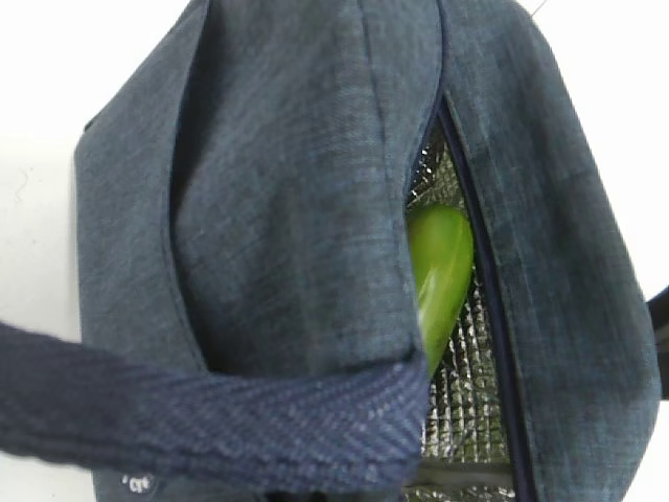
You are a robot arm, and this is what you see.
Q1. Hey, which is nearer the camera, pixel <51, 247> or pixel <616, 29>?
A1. pixel <51, 247>

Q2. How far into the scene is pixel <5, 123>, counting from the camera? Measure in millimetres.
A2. 248 millimeters

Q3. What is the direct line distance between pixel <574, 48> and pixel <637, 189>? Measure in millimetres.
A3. 134 millimeters

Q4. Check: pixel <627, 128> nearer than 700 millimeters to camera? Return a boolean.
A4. true

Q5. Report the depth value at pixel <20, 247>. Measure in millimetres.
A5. 236 millimeters

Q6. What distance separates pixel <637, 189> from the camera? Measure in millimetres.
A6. 428 millimeters

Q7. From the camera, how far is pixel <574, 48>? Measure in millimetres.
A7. 452 millimeters

